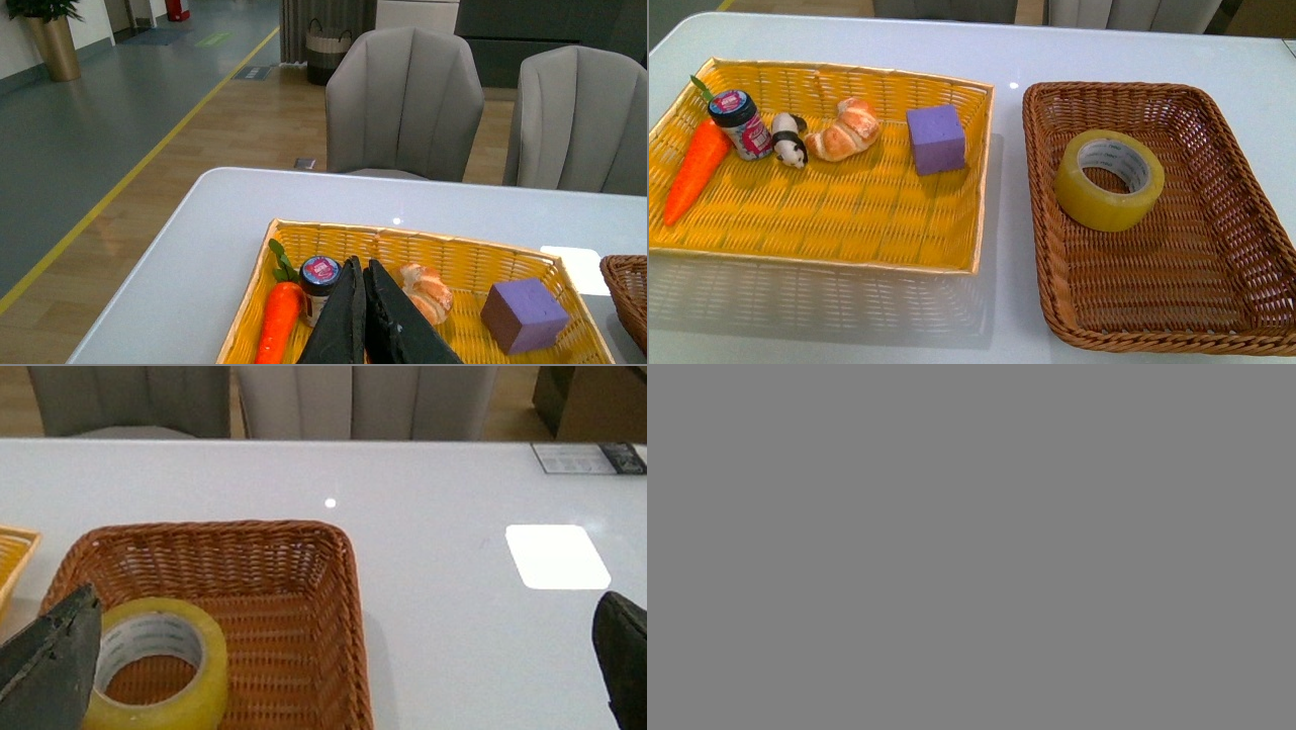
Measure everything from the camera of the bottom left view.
Input: How far must the fingertips go to be at the tape seen at (156, 718)? (in mm) Tell me briefly.
Output: My estimate: 338 millimetres.
